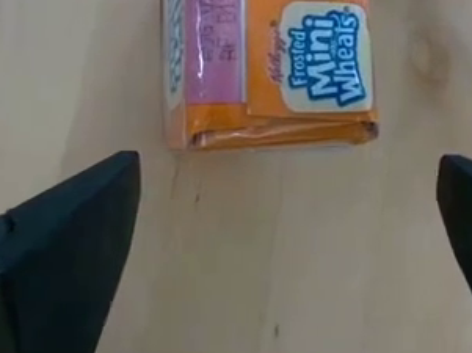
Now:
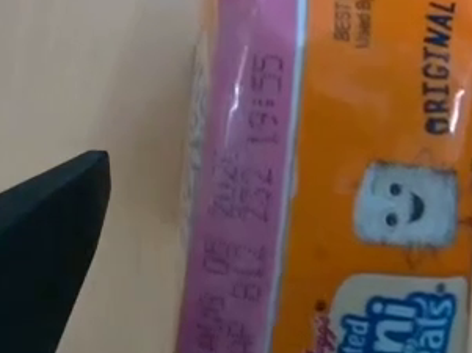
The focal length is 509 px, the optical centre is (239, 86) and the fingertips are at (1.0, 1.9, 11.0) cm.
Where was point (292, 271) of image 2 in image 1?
[252, 2]
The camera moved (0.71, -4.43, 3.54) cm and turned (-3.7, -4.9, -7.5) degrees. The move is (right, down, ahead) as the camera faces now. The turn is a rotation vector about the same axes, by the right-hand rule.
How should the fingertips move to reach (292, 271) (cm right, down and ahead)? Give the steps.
Same point in image 1: (252, 2)
Lens distortion: small
With the camera's turn undone = (252, 2) rotated by (3.7, 4.9, 7.5) degrees = (309, -27)
Shift in y = -27 − 271 = -298 px
Pixels from centre = -27 − 86 = -113 px
Depth = (focal length × move down − pixels from centre × move ahead) / shift = (509 × (-4.43) − (-113) × 3.54) / (-298) = (-2254.87 − (-400.02)) / (-298) = -1854.85 / (-298) = 6.2 cm
Right of the camera = (x − centre x) × depth / focal length = (292 − 239) × 6.2 / 509 = 0.6 cm
Down from the camera = (y − centre y) × depth / focal length = (271 − 86) × 6.2 / 509 = 2.3 cm
From the fingertips = (right, down, depth) − fingertips = (0.6, 2.3, 6.2) − (1.0, 1.9, 11.0) = (-0.4, 0.4, -4.8) cm
Between the fingers? maybe
